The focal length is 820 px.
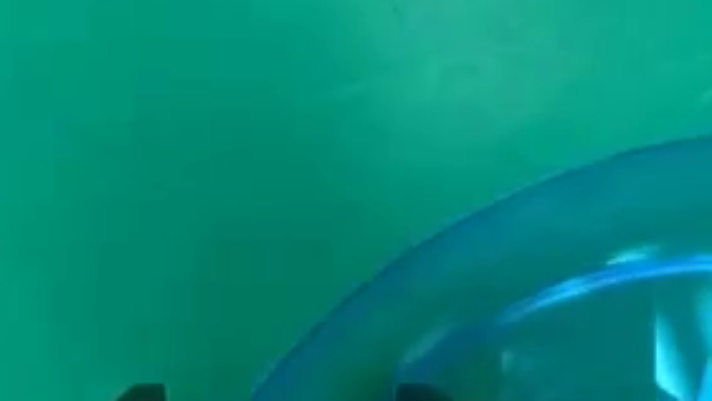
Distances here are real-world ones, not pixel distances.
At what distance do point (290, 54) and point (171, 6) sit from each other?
0.054 feet

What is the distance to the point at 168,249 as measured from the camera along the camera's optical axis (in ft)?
0.365

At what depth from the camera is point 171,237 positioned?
0.111m

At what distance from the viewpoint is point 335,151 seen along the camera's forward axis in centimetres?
11.2

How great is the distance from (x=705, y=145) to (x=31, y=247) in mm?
91

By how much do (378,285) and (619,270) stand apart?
0.105ft

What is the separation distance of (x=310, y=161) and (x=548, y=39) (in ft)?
0.110

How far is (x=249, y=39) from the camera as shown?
0.358ft

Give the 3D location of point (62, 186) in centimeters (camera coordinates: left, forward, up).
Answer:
(4.0, 10.8, 0.2)

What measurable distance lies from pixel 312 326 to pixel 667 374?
4.8cm

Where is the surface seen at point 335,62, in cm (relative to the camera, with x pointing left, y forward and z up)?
(0.3, 11.1, 1.8)

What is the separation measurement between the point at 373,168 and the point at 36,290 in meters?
0.049

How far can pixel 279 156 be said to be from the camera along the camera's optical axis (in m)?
0.112

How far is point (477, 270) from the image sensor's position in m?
0.116

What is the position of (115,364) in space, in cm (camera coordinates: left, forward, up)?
(3.4, 11.2, -2.3)

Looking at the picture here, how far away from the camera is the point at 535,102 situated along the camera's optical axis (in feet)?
0.376

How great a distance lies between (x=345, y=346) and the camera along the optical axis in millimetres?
115

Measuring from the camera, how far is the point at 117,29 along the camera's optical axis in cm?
10.7
